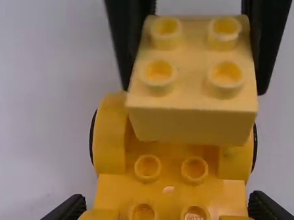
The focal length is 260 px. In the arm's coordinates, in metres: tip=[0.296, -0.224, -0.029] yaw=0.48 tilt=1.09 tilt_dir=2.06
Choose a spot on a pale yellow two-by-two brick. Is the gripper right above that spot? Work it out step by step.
Pale yellow two-by-two brick: pixel (192, 112)
Going straight down, the gripper lands at: (167, 207)
Offset right in the picture ~ 0.007 m
Offset up in the picture ~ 0.009 m
Picture right, in the arm's axes = (cos(yaw), sin(yaw)) = (cos(0.48), sin(0.48)) = (0.887, 0.462)
Picture up, in the arm's axes = (-sin(yaw), cos(yaw)) = (-0.462, 0.887)
Move = offset right * picture right + offset up * picture up = 0.007 * (0.887, 0.462) + 0.009 * (-0.462, 0.887) = (0.002, 0.011) m
New position = tip + move = (0.296, -0.224) + (0.002, 0.011) = (0.298, -0.213) m
Distance to move = sqrt(0.002**2 + 0.011**2) = 0.011 m
Lined up (within 0.02 m)? 0.011 < 0.02, so yes
